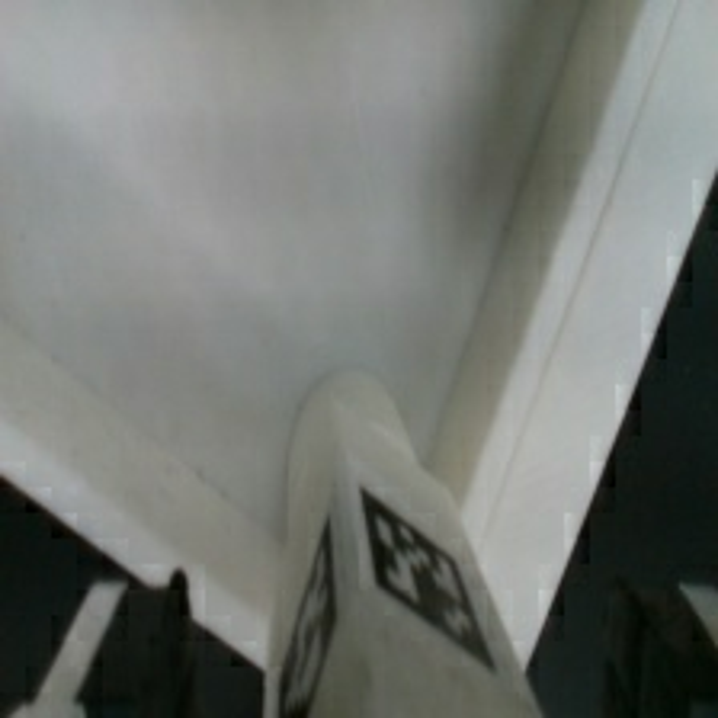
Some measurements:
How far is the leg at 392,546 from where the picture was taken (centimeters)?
8.3
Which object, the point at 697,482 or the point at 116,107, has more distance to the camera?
point at 697,482
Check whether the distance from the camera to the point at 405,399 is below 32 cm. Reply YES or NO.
YES
